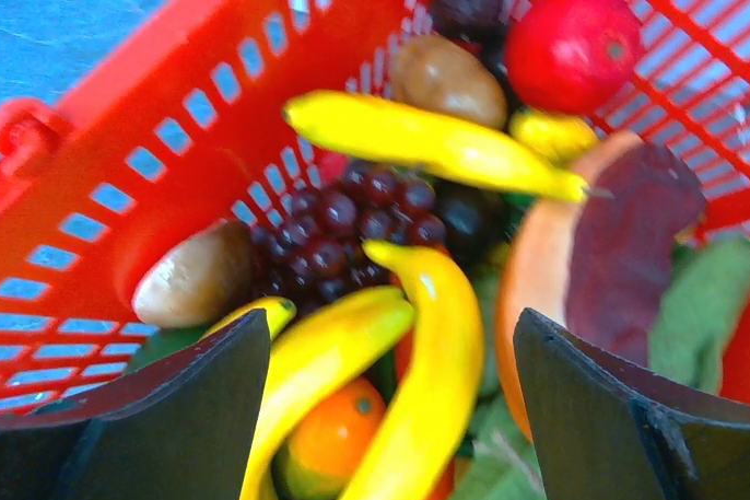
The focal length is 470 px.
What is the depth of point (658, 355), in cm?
22.3
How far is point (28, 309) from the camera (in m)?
0.185
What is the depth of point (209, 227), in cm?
26.2
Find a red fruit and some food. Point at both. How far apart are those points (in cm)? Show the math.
Red fruit: at (574, 48), depth ≈ 26.3 cm
Food: at (442, 81), depth ≈ 29.9 cm
Offset across the image ≈ 7.1 cm
Depth offset = 29.9 - 26.3 = 3.6 cm
Distance = sqrt(offset across the image^2 + depth offset^2) = sqrt(7.1^2 + 3.6^2) = 8.0 cm
